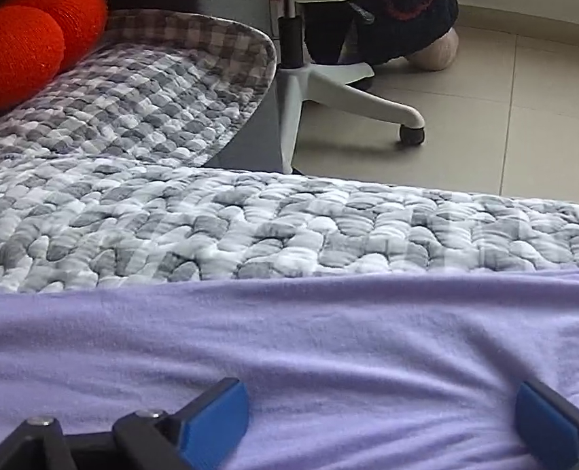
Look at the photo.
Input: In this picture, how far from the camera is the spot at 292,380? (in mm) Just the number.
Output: 158
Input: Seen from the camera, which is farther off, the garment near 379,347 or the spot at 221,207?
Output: spot at 221,207
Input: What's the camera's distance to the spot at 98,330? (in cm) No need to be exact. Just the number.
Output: 18
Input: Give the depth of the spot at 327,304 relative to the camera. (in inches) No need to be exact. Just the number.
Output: 7
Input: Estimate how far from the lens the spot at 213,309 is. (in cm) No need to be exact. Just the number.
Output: 19
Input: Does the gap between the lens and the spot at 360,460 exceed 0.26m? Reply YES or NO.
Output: NO.
